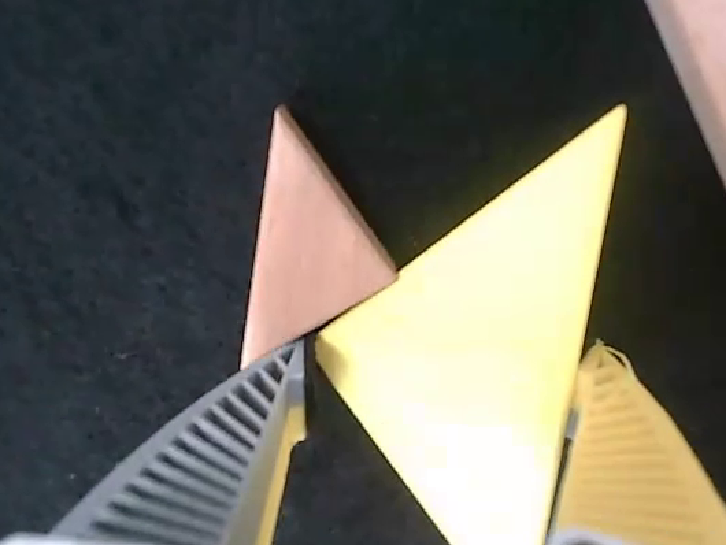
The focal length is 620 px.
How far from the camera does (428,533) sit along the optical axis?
133 mm

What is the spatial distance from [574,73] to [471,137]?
18 mm

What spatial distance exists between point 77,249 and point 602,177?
8.8cm

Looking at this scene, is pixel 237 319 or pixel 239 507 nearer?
pixel 239 507

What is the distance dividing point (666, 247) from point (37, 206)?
10.9 cm

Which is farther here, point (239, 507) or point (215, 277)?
point (215, 277)

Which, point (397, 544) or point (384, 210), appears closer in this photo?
point (384, 210)

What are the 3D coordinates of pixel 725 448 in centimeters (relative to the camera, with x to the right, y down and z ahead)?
(7.1, 3.4, 12.5)

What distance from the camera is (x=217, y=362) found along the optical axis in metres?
0.12

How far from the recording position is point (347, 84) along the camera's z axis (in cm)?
10.0

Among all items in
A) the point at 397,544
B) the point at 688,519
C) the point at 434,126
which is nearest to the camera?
the point at 688,519

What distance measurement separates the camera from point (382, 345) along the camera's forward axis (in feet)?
0.35

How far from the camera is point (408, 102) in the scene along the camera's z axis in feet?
0.33

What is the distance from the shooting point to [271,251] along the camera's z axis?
0.11 meters

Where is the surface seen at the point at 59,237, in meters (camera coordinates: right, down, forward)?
(-0.054, -0.006, 0.109)

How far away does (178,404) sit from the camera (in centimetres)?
12.2

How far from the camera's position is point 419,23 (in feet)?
0.32

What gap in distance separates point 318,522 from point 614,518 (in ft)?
0.22

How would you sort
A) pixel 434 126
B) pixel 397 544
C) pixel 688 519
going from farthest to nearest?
pixel 397 544, pixel 434 126, pixel 688 519

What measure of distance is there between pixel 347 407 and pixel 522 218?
5.2 centimetres

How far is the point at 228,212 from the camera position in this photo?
107 millimetres

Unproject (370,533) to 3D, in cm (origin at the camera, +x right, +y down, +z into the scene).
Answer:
(0.2, 5.5, 13.3)

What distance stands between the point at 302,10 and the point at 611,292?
7.2 centimetres
